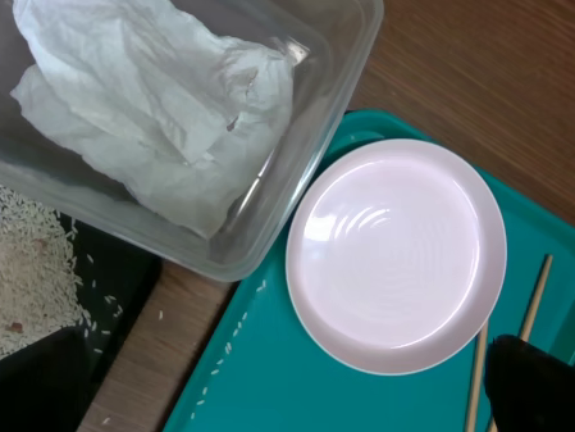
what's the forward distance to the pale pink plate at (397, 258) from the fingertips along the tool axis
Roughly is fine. about 221 millimetres
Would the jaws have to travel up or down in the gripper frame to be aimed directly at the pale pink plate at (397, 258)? down
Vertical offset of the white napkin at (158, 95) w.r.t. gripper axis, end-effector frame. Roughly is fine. 21 millimetres up
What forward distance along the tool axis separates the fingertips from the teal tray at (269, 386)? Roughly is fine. about 165 millimetres
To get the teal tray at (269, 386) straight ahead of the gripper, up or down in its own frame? down
